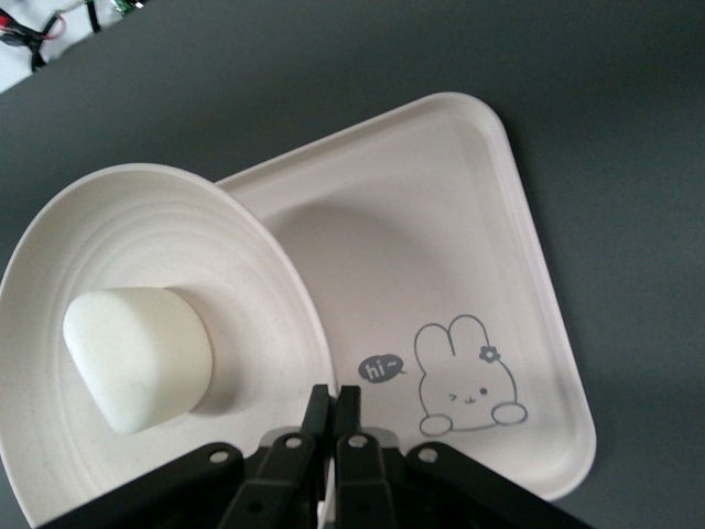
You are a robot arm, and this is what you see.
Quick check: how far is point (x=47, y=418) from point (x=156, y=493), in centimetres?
17.3
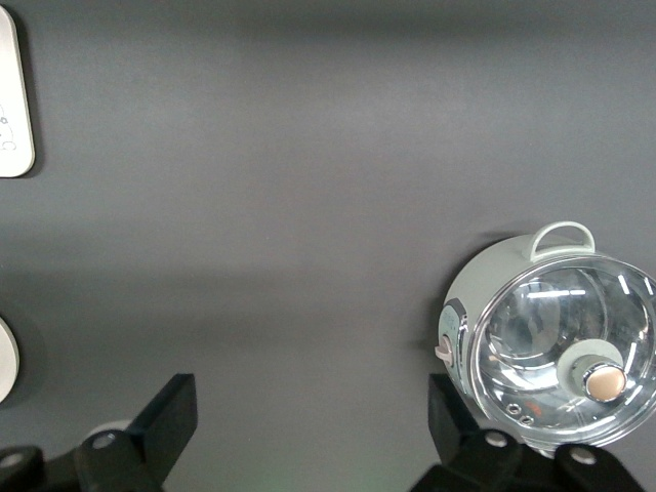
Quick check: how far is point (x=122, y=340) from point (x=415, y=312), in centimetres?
44.3
